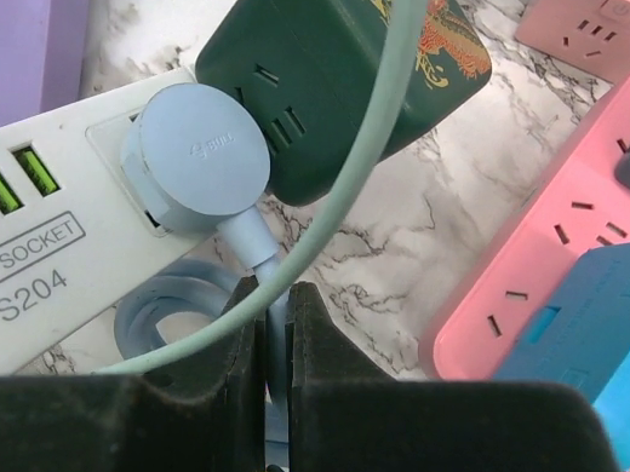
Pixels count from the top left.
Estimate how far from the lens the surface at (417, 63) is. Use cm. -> 11.2 cm.
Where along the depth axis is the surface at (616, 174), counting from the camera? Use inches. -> 6.9 in.
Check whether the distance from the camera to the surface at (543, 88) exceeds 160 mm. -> Yep.
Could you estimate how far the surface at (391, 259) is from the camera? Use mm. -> 227 mm.
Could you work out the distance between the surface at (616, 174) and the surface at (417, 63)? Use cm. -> 10.8 cm.
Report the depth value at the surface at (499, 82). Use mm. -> 240 mm.
